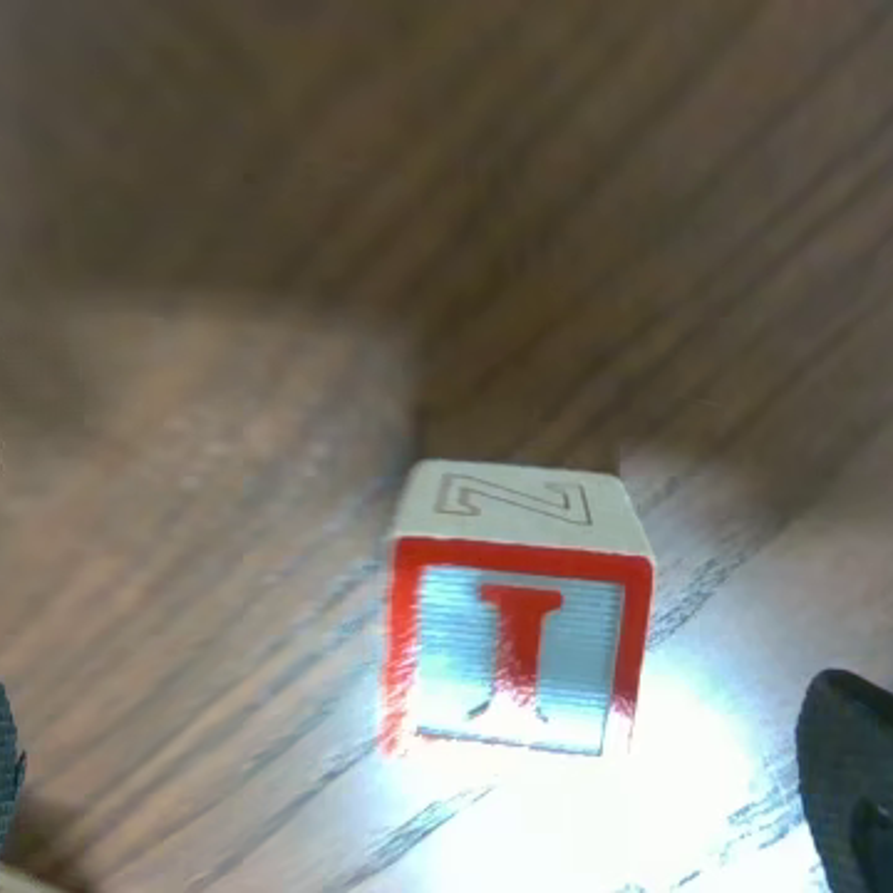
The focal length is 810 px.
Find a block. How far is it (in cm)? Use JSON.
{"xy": [519, 546], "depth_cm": 8.9}
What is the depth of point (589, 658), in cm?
9.1
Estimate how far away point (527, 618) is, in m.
0.090
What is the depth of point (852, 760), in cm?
8.5
